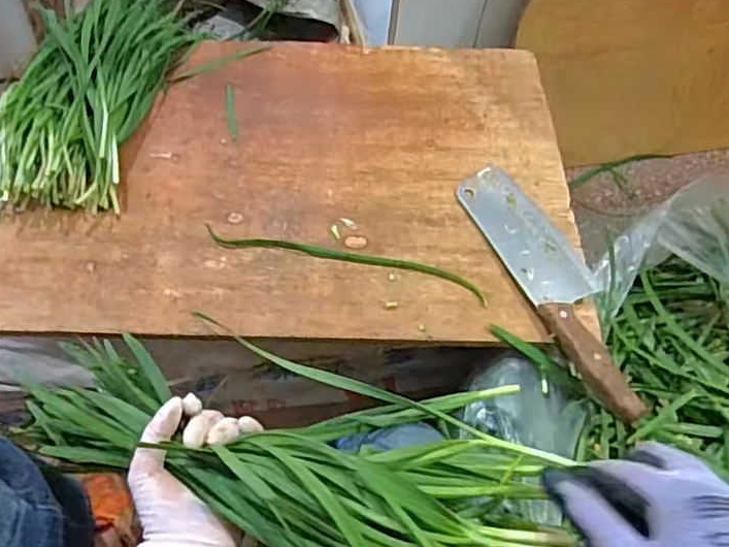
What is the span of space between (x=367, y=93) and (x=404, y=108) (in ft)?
0.16

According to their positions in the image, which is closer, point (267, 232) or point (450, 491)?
point (450, 491)

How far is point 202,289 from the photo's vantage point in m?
0.59

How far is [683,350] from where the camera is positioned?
70.0 centimetres

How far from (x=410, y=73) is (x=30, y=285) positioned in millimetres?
491

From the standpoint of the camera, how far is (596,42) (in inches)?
35.35

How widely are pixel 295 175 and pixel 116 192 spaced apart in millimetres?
189

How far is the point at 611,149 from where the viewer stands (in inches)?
41.81

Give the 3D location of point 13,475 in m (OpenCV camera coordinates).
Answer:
(-0.229, 0.132, 0.394)

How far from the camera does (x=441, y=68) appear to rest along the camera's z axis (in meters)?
0.77

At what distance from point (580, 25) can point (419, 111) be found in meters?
0.31

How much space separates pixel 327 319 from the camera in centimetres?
58.4

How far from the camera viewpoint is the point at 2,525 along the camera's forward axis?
358mm

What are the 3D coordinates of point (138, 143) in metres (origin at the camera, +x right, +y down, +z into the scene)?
(-0.249, -0.143, 0.665)

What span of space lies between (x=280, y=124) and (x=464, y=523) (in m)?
0.48

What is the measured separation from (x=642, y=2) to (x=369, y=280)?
606 millimetres

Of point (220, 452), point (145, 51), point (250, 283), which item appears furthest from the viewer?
point (145, 51)

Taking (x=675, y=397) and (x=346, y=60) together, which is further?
(x=346, y=60)

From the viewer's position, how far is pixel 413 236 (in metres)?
0.64

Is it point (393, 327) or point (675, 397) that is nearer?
point (393, 327)

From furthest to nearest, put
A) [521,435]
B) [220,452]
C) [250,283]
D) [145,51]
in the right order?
[145,51]
[250,283]
[521,435]
[220,452]

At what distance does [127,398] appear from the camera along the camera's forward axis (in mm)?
475

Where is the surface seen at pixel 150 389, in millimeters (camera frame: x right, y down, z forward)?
(-164, 88, 464)
